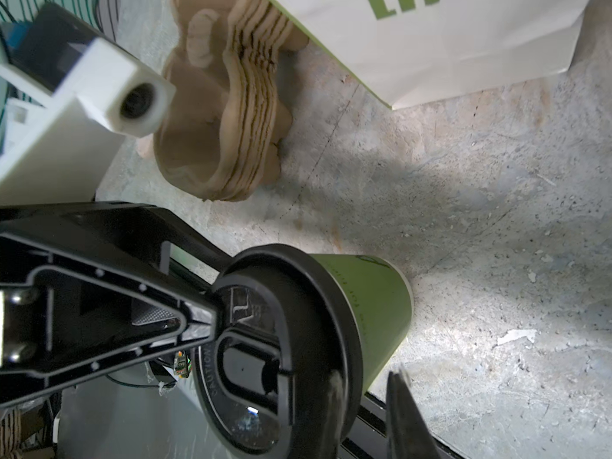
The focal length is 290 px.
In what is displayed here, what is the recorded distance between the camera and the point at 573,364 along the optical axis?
0.14 metres

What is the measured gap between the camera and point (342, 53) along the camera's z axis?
0.14 metres

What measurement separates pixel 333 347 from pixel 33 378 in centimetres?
11.3

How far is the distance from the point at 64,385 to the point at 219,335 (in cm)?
5.7

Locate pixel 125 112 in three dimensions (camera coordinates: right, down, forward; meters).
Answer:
(-0.077, -0.048, 0.145)

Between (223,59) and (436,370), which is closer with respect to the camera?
(436,370)

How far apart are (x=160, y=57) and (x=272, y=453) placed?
1.522 ft

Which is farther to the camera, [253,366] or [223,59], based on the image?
[223,59]

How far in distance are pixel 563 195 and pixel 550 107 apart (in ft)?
0.16

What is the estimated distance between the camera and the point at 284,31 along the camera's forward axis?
220 millimetres

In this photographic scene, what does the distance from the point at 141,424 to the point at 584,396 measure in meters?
0.51

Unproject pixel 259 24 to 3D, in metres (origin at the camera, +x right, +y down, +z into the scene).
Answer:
(-0.030, -0.135, 0.212)

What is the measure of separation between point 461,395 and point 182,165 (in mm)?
267

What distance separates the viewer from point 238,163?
22.2 cm

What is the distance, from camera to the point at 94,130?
152 mm

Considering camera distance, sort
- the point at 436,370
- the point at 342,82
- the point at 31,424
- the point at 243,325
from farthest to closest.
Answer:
the point at 31,424 → the point at 342,82 → the point at 436,370 → the point at 243,325

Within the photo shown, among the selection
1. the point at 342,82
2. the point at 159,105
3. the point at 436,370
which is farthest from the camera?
the point at 342,82

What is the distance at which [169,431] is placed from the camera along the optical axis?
1.328 ft

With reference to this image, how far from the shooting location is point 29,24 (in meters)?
0.14

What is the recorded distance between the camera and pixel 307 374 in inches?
4.12

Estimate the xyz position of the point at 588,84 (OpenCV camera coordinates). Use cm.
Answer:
(15.4, -7.5, 13.3)

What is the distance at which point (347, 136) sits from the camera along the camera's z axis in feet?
0.77

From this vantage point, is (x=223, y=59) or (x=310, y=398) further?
(x=223, y=59)
